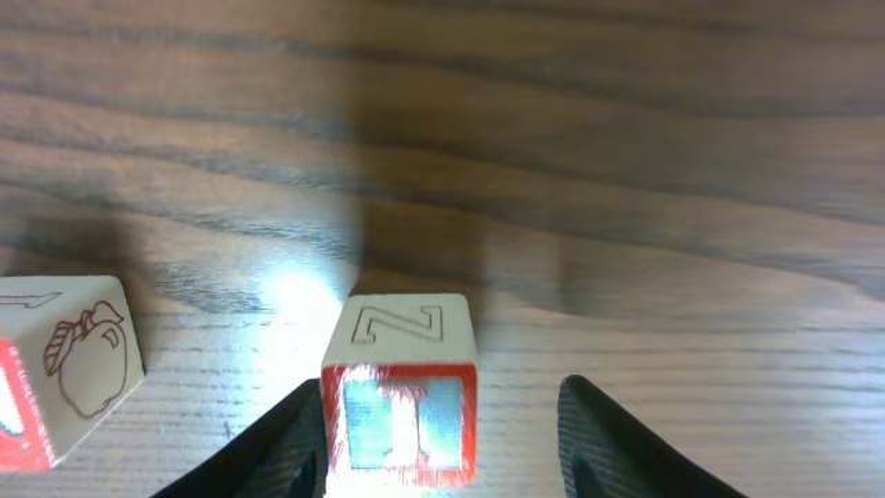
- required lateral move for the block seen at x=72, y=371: left
